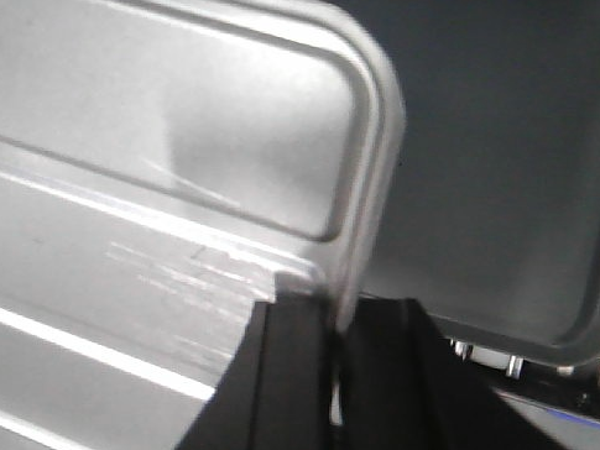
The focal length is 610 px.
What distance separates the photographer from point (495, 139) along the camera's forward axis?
33.1 centimetres

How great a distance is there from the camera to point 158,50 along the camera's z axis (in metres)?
0.132

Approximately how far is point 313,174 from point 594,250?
241mm

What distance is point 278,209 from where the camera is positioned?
12.9 centimetres

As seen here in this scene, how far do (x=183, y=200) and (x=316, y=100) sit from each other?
0.039 metres

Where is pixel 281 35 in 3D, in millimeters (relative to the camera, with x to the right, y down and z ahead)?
(-4, -38, 121)

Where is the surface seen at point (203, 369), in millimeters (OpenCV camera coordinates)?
(-23, 34, 151)

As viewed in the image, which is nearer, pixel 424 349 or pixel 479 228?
pixel 424 349

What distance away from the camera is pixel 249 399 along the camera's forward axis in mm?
85

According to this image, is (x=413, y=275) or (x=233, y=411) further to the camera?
(x=413, y=275)

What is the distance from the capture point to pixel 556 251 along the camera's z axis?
0.319 metres

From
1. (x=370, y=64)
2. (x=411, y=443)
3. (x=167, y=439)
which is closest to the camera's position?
(x=411, y=443)

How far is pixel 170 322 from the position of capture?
15.0 centimetres

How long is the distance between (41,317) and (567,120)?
0.275 m

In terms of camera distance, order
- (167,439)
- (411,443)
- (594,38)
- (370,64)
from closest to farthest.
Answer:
(411,443) → (370,64) → (167,439) → (594,38)

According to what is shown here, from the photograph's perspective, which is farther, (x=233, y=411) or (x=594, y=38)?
(x=594, y=38)

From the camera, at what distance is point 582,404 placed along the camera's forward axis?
320mm

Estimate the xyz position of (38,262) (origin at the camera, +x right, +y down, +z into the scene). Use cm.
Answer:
(-6.4, 0.9, 15.7)

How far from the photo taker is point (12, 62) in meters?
0.144

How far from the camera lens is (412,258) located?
1.107 feet

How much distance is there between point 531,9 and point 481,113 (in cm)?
6.6

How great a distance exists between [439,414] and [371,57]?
0.068 meters

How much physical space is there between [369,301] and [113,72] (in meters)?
0.076
